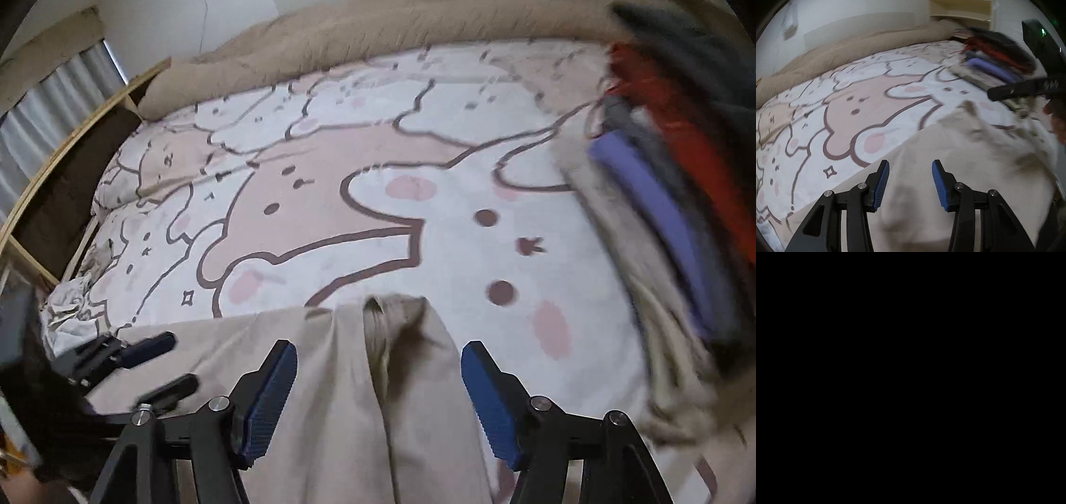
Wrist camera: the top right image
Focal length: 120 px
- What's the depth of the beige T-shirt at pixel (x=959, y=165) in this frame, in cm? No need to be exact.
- Approximately 17cm.
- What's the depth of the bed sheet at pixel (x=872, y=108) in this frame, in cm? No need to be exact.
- Approximately 29cm.
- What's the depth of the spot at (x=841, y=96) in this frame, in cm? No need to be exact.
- Approximately 34cm.
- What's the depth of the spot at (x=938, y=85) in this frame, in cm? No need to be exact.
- Approximately 35cm.
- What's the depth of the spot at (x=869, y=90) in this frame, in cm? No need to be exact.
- Approximately 35cm.
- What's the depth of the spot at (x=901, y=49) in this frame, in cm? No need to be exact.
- Approximately 72cm.
